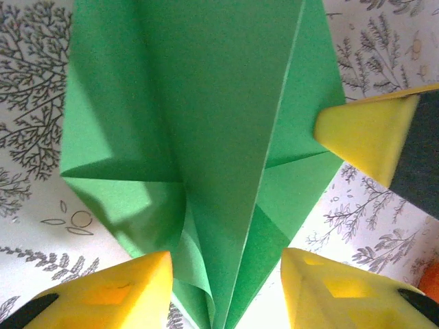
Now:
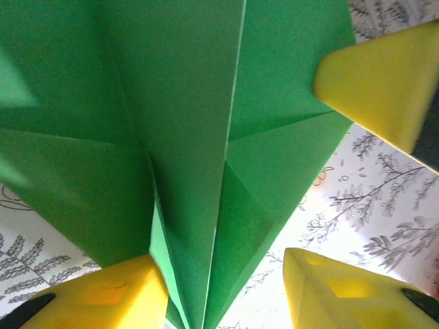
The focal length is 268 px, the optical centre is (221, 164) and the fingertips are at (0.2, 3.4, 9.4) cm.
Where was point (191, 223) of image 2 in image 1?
[221, 242]
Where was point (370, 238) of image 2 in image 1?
[357, 249]
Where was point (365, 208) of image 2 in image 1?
[353, 223]
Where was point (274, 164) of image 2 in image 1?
[285, 191]
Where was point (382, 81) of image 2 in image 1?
[366, 135]
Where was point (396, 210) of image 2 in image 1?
[378, 224]
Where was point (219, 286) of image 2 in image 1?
[240, 294]
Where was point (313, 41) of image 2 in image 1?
[312, 96]
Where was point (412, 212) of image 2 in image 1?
[391, 225]
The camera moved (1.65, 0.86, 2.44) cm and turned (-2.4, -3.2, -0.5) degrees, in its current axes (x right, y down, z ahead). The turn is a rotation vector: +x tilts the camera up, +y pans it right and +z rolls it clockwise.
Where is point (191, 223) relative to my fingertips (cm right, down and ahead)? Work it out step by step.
In image 1: (221, 242)
Lens distortion: small
Without the rotation = (221, 242) rotated by (2.4, 3.2, 0.5) degrees = (235, 230)
Parallax in x = 235 - 191 = 44 px
Pixels from centre = 235 - 221 = 14 px
Depth = (focal length * move right - pixels from centre * move ahead) / parallax = (268 * 1.65 - 14 * 2.44) / 44 = (442.2 - 34.16) / 44 = 408.04 / 44 = 9.3 cm
Right of the camera = (x - centre x) * depth / focal length = (191 - 221) * 9.3 / 268 = -1.0 cm
Down from the camera = (y - centre y) * depth / focal length = (223 - 164) * 9.3 / 268 = 2.0 cm
Offset = (right, down, depth) - fingertips = (-1.0, 2.0, 9.3) - (0.2, 3.4, 9.4) = (-1.2, -1.4, -0.1) cm
Would the fingertips close on that exact spot? maybe
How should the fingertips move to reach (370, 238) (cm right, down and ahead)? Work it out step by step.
In image 1: (357, 249)
Lens distortion: small
Without the rotation = (357, 249) rotated by (2.4, 3.2, 0.5) degrees = (374, 240)
Parallax in x = 374 - 370 = 4 px, too small to triangulate
Depth by eye ≈ 17.0 cm
Right of the camera = (x - centre x) * depth / focal length = (370 - 221) * 17.0 / 268 = 9.5 cm
Down from the camera = (y - centre y) * depth / focal length = (238 - 164) * 17.0 / 268 = 4.7 cm
Offset = (right, down, depth) - fingertips = (9.5, 4.7, 17.0) - (0.2, 3.4, 9.4) = (9.3, 1.3, 7.6) cm
Would the fingertips close on that exact spot? no
